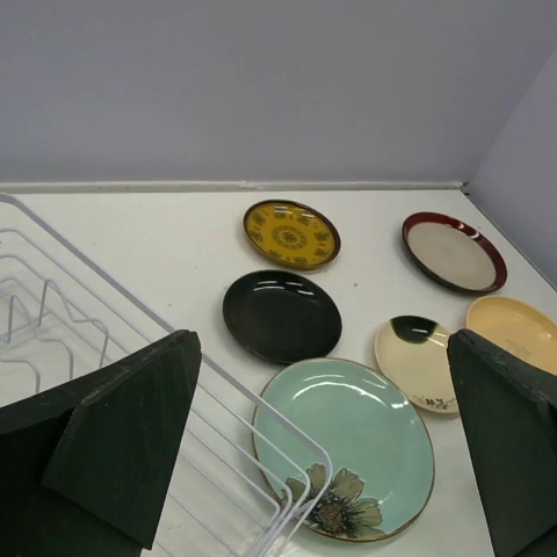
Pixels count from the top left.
Lining my fingers up with the dish rack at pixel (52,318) takes a sideways move of 0.294 m left.
The Euclidean distance from the gripper fingertips to the green plate at pixel (373,434) is 0.384 m.
The side of the gripper that the black plate at pixel (280,313) is on is the left.
Measured along the approach axis, the fingertips are short of the black plate at pixel (280,313) by 0.251 m.
